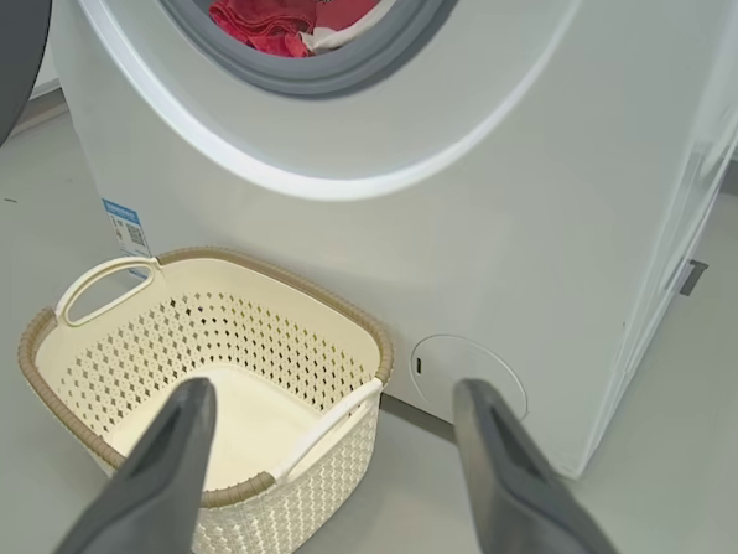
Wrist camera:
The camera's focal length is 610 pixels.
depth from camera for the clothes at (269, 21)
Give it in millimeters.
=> 517 millimeters
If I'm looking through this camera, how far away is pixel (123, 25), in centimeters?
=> 55.8 centimeters
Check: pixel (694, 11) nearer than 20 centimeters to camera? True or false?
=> false
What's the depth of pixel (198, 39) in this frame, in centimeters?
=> 51.9 centimeters
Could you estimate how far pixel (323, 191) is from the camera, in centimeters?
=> 50.8 centimeters
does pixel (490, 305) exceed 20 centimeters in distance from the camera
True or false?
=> true
